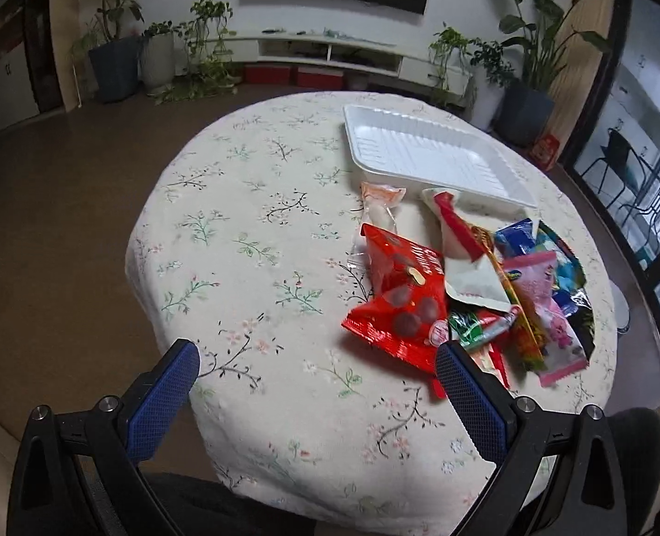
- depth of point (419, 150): 0.403 meters
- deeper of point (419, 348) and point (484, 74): point (484, 74)
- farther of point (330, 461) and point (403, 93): point (403, 93)
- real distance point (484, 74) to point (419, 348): 2.206 meters
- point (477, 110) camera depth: 1.719 meters
